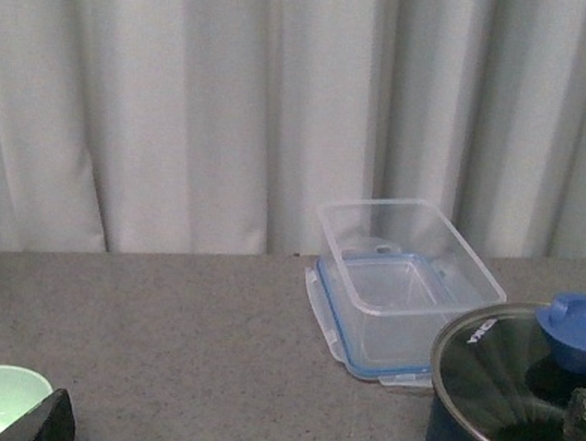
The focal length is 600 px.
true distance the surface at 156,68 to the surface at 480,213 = 408 mm
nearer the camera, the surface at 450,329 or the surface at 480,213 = The surface at 450,329
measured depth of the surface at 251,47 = 608 mm
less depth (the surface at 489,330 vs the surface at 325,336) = The surface at 489,330
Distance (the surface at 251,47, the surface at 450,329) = 346 mm
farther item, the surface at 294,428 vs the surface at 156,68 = The surface at 156,68
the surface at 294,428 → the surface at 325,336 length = 104 mm
